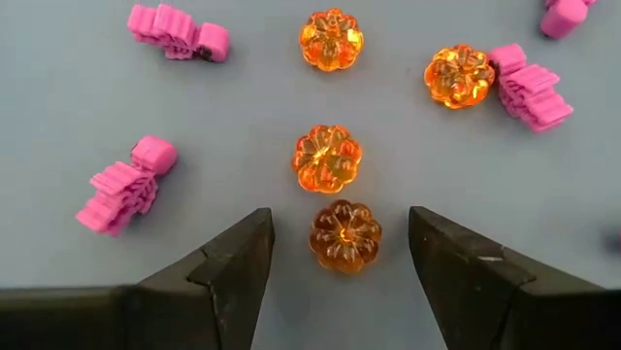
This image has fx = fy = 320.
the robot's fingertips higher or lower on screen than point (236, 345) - higher
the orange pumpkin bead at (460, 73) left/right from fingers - 0.042 m right
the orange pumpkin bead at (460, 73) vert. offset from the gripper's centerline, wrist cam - 0.050 m up
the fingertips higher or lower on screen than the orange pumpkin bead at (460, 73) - lower
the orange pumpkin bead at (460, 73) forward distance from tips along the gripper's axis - 0.018 m
